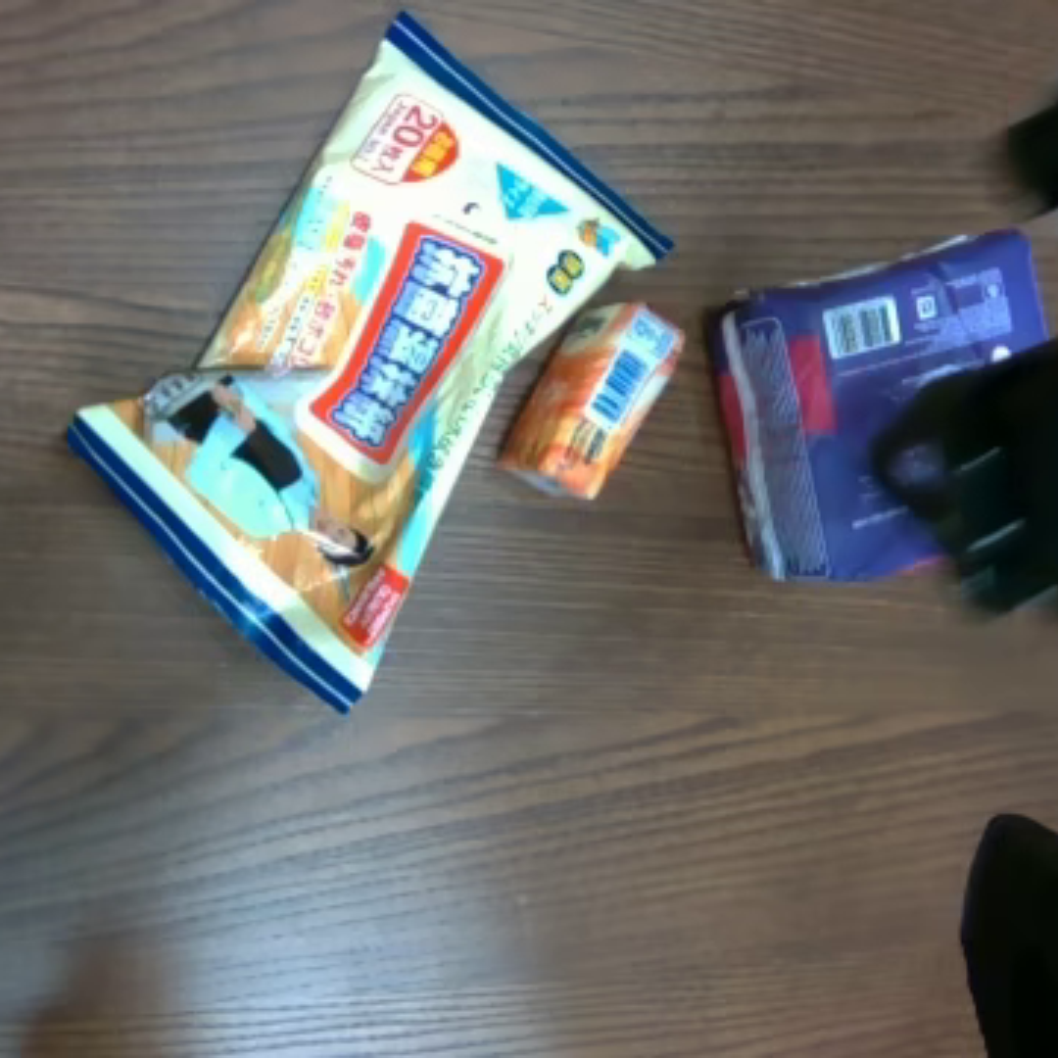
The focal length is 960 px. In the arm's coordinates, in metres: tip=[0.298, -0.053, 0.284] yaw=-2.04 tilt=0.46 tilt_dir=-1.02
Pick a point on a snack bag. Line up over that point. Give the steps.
Snack bag: at (283, 456)
Going straight down, the gripper lands at: (266, 585)
Gap right in the image ≈ 0.006 m
Gap up in the image ≈ 0.045 m
Image right, in the arm's axes = (cos(yaw), sin(yaw)) = (cos(-2.04), sin(-2.04)) = (-0.452, -0.892)
Image up, in the arm's axes = (-sin(yaw), cos(yaw)) = (0.892, -0.452)
Move = gap right × image right + gap up × image up = 0.006 × (-0.452, -0.892) + 0.045 × (0.892, -0.452) = (0.037, -0.026) m
Target = tip + move = (0.298, -0.053) + (0.037, -0.026) = (0.335, -0.079) m
Distance to move = √(0.037² + (-0.026)²) = 0.045 m
Lined up before moving (within 0.02 m)? 0.045 ≥ 0.02, so no
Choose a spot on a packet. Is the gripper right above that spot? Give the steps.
Packet: at (833, 348)
Going straight down, the gripper lands at: (266, 585)
Gap right in the image ≈ 0.212 m
Gap up in the image ≈ 0.088 m
Image right, in the arm's axes = (cos(yaw), sin(yaw)) = (cos(-2.04), sin(-2.04)) = (-0.452, -0.892)
Image up, in the arm's axes = (-sin(yaw), cos(yaw)) = (0.892, -0.452)
Move = gap right × image right + gap up × image up = 0.212 × (-0.452, -0.892) + 0.088 × (0.892, -0.452) = (-0.017, -0.229) m
Target = tip + move = (0.298, -0.053) + (-0.017, -0.229) = (0.281, -0.282) m
Distance to move = √((-0.017)² + (-0.229)²) = 0.230 m
Lined up (within 0.02 m)? 0.230 ≥ 0.02, so no
